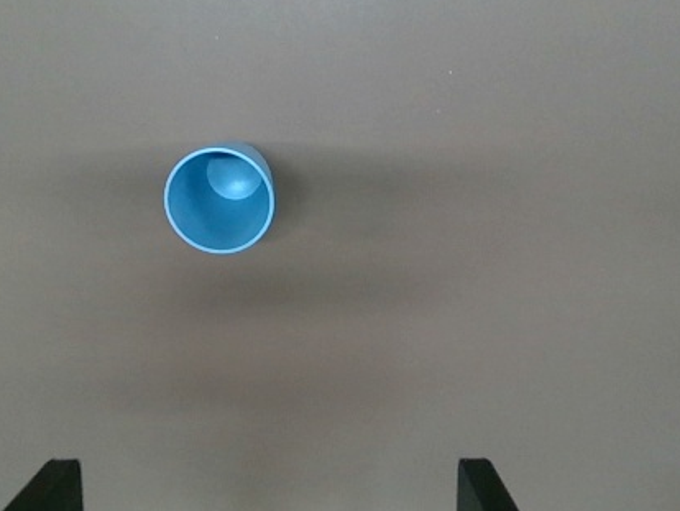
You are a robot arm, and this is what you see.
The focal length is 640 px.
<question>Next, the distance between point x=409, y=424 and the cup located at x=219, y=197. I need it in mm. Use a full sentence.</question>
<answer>The distance of point x=409, y=424 from the cup located at x=219, y=197 is about 297 mm.</answer>
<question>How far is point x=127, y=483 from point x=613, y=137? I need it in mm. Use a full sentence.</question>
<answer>Between point x=127, y=483 and point x=613, y=137, the distance is 576 mm.</answer>
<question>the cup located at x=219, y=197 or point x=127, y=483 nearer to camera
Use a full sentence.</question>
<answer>Of the cup located at x=219, y=197 and point x=127, y=483, the lower depth value goes to the cup located at x=219, y=197.</answer>
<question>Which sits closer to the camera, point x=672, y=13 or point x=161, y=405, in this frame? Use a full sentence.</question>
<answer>Comparing point x=672, y=13 with point x=161, y=405, the nearer to the camera is point x=672, y=13.</answer>
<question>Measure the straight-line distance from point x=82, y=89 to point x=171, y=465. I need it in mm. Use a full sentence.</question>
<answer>Point x=82, y=89 and point x=171, y=465 are 379 mm apart.</answer>
